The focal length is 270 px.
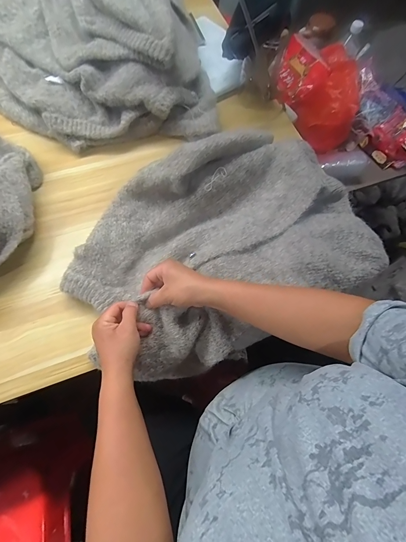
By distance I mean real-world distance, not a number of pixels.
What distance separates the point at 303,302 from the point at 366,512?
21.5cm

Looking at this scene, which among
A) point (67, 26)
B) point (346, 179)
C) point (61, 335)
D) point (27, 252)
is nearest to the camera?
point (61, 335)

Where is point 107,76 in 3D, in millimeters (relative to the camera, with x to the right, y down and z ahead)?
(-198, -400, 562)

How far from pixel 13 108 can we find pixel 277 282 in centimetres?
67.5

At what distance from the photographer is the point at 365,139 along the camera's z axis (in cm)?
86.0

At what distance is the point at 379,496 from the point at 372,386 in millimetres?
84

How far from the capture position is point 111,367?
0.364 metres

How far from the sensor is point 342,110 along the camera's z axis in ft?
2.220

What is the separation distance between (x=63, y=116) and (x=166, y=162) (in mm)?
276

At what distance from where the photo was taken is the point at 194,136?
0.610 meters

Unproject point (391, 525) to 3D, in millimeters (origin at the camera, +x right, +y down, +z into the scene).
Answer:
(114, 154, 166)

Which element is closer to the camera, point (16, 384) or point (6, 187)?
point (16, 384)

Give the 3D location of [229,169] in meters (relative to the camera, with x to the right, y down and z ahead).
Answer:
(0.049, -0.188, 0.506)

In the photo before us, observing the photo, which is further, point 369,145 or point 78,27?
point 369,145

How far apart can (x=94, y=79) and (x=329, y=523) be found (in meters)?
0.737

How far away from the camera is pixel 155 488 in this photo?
0.318 m

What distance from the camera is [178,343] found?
1.360 feet

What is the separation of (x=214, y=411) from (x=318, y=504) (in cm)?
23.5

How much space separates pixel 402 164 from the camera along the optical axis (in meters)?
0.844

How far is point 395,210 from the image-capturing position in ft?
4.128

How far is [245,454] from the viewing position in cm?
28.0

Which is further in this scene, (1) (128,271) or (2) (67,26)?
(2) (67,26)

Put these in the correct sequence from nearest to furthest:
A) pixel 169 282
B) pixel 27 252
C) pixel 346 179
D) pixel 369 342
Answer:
pixel 369 342
pixel 169 282
pixel 27 252
pixel 346 179
